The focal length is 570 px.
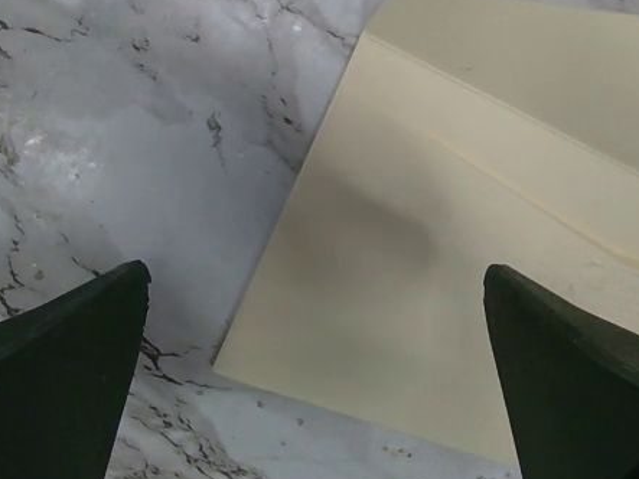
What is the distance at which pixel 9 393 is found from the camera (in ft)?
0.297

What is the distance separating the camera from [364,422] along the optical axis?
0.192 metres

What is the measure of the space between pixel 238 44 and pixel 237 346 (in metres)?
0.090

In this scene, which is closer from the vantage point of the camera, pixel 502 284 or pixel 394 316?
pixel 502 284

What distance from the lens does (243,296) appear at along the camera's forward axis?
0.569ft

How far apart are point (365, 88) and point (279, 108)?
0.026m

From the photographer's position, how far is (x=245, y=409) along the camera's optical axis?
7.27 inches

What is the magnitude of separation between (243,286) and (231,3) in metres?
0.081

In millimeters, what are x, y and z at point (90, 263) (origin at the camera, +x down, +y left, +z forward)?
(7, 66, 165)

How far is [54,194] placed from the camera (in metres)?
0.158

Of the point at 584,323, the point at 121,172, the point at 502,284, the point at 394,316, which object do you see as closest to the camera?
the point at 584,323

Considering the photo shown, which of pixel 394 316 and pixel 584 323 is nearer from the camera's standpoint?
pixel 584 323

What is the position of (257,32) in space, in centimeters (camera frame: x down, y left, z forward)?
(-5.7, 1.7, 15.2)

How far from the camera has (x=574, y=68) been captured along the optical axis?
6.54 inches

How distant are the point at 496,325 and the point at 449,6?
9.0cm

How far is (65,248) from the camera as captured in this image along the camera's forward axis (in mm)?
162

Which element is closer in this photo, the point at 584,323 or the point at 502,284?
the point at 584,323

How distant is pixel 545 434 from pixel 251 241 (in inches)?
3.77

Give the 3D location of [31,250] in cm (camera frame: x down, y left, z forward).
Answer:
(0.3, 8.1, 16.1)

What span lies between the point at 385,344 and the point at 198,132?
3.49 inches

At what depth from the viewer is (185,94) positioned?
0.154 meters

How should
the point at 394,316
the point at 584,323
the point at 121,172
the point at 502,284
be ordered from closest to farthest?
the point at 584,323 < the point at 502,284 < the point at 121,172 < the point at 394,316

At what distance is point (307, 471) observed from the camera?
195mm
